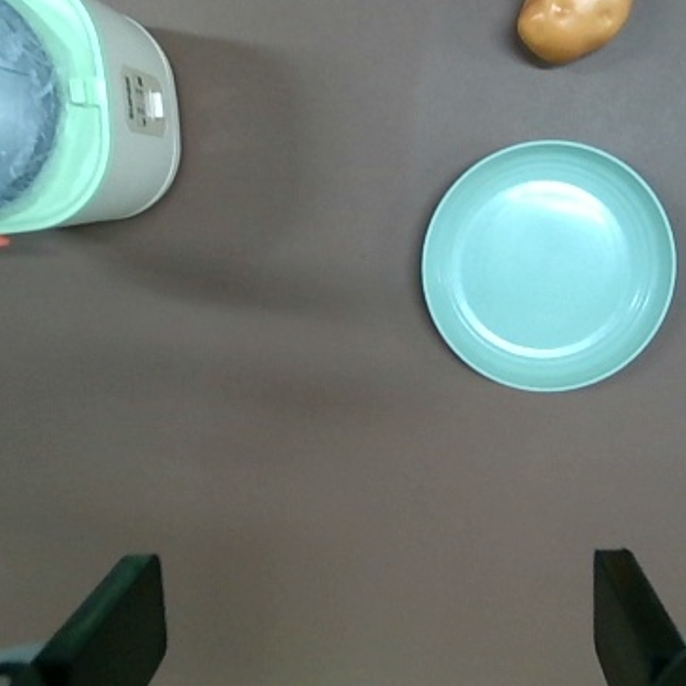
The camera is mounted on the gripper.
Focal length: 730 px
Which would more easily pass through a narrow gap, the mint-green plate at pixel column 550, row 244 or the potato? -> the potato
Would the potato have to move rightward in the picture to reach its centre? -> no
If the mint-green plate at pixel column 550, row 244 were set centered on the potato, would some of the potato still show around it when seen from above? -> no
